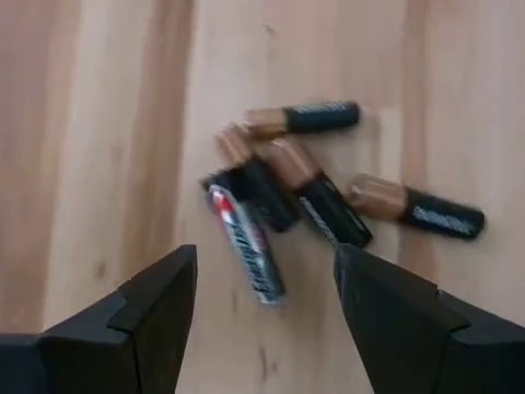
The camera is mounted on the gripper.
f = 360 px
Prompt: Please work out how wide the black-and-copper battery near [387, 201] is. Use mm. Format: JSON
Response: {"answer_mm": 13}

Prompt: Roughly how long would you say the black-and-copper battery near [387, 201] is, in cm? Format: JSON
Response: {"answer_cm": 5.2}

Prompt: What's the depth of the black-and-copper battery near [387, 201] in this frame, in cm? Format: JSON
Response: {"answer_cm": 13.2}

